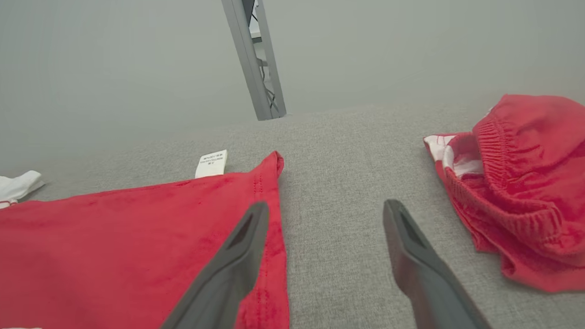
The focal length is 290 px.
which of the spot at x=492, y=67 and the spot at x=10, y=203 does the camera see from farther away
The spot at x=492, y=67.
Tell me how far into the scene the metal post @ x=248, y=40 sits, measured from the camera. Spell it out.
Six hundred sixteen millimetres.
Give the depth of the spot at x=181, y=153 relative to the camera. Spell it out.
Three hundred thirty-five millimetres.
